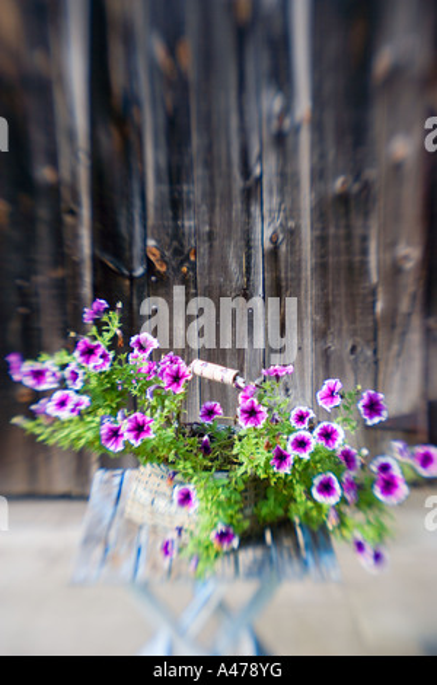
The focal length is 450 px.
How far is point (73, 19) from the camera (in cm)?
112.3
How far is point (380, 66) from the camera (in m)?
1.13
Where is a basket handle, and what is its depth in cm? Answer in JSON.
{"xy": [217, 373], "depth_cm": 77.2}
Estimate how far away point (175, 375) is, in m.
0.74
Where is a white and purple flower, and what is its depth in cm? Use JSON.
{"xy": [66, 404], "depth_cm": 69.6}
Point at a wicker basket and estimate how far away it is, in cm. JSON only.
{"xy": [165, 480], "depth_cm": 69.4}
